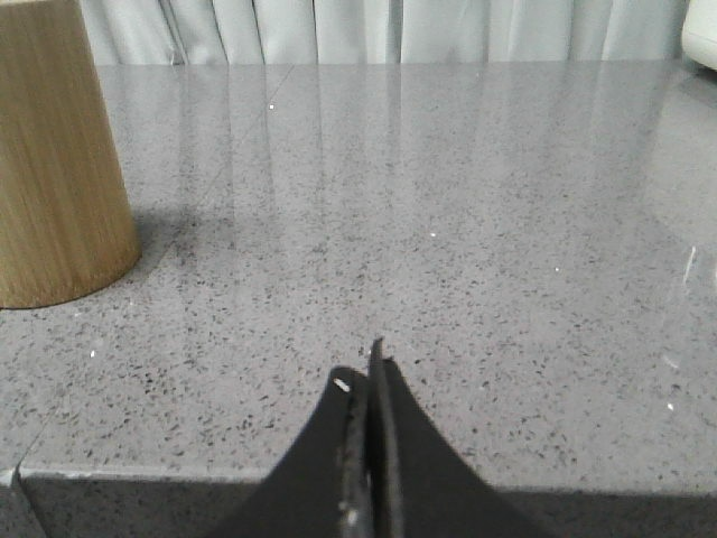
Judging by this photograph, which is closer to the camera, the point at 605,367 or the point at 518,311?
the point at 605,367

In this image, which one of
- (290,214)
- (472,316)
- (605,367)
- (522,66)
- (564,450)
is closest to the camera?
(564,450)

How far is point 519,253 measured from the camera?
29.5cm

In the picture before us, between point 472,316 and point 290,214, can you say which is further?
point 290,214

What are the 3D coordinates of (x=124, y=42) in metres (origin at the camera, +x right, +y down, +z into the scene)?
(-0.304, -0.283, 0.736)

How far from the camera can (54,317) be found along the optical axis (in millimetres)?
254

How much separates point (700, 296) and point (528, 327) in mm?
88

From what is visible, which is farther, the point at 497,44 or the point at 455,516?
the point at 497,44

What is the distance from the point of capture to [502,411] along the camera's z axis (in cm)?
19.8

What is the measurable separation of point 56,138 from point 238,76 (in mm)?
471

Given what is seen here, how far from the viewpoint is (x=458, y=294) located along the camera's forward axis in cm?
26.3

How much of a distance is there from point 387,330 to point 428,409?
4.9cm

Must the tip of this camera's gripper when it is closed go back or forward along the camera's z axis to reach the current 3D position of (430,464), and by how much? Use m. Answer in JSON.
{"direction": "back", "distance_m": 0.040}

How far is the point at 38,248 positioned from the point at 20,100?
0.212 ft

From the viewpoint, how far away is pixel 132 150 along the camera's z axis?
0.448 m

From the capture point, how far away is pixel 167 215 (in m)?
0.344

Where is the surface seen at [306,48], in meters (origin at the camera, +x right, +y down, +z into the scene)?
(-0.063, -0.269, 0.719)

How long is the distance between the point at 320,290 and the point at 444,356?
7.2 cm

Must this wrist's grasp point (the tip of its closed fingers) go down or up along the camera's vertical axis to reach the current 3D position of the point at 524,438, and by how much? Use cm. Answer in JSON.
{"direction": "down", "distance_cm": 3.0}

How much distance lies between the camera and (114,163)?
27.0cm

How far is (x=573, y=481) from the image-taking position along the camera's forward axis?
6.82 inches

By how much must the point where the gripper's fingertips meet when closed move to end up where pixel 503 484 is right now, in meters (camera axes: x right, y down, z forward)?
(0.043, 0.039, 0.056)

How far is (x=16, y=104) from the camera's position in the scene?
8.61 inches

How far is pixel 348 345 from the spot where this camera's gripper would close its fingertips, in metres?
0.115

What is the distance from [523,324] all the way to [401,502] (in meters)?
0.187

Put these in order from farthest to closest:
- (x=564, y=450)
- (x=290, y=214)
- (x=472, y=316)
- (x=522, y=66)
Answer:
1. (x=522, y=66)
2. (x=290, y=214)
3. (x=472, y=316)
4. (x=564, y=450)

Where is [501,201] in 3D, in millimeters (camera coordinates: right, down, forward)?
(93, -35, 352)
